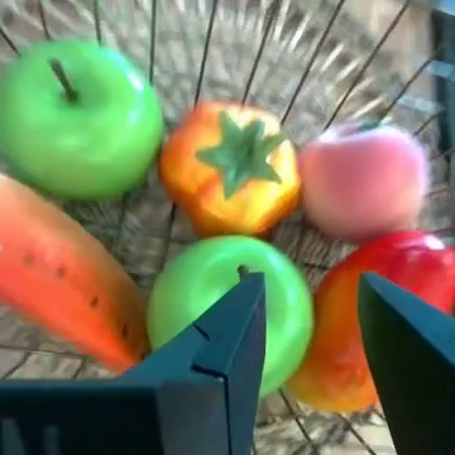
**Question:** If the centre marker had to be moved to sit on the green apple at pixel (76,111), should the marker go right or left?
**Answer:** left

**Question:** Starting at the red apple at pixel (365,159) and applying the offset to the green apple at pixel (76,111) twice, on which side of the green apple at pixel (76,111) do you land, left or right?
**Answer:** left

**Question:** For someone standing behind the camera and facing the same way, is the orange tomato at pixel (207,149) to their left or right of the red apple at pixel (365,159)?
**Answer:** left

